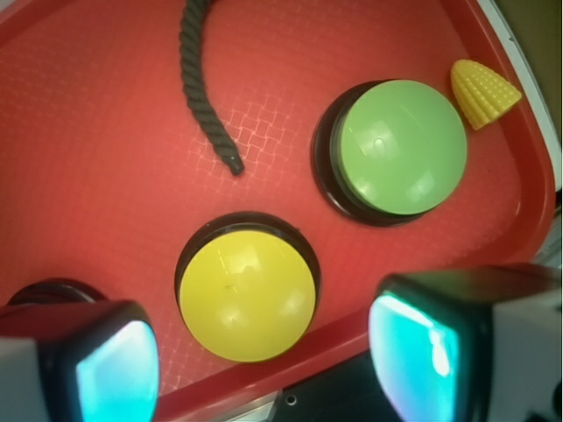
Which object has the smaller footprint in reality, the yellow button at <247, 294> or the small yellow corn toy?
The small yellow corn toy.
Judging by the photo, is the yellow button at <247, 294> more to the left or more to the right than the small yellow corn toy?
Left.
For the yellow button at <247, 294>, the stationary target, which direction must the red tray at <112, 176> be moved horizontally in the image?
Right.
